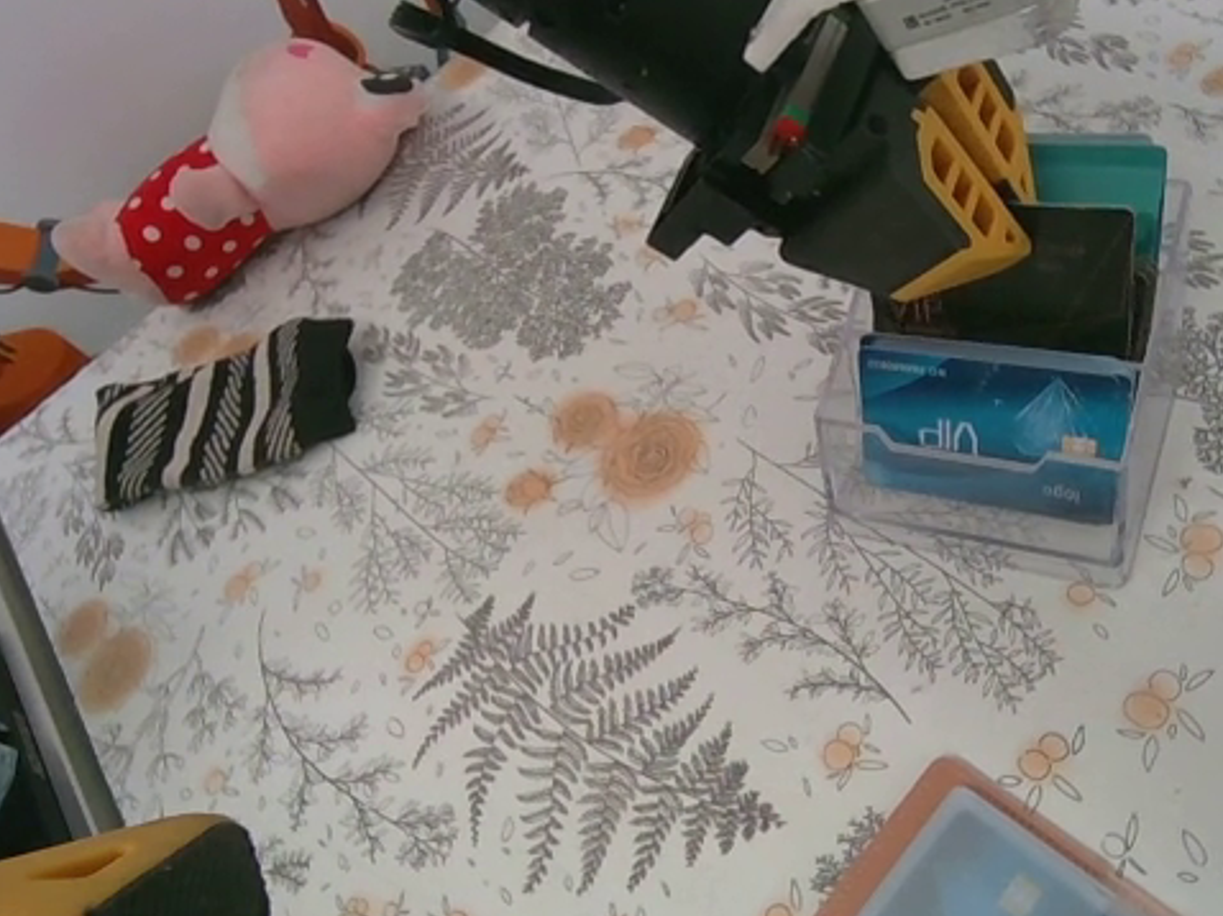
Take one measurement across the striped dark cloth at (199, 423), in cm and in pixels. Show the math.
Actual size ≈ 13.9 cm
Opposite edges: (100, 458), (354, 369)
Apparent size = √((354 - 100)² + (458 - 369)²) = 269 px
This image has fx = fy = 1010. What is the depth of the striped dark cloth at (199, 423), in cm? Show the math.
Distance = focal length × actual size / apparent size = 1010 × 13.9 / 269 = 52.2 cm
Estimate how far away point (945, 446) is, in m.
0.34
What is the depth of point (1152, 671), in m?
0.31
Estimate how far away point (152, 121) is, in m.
0.63
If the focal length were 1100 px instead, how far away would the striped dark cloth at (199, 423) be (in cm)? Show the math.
Distance = focal length × actual size / apparent size = 1100 × 13.9 / 269 = 56.8 cm
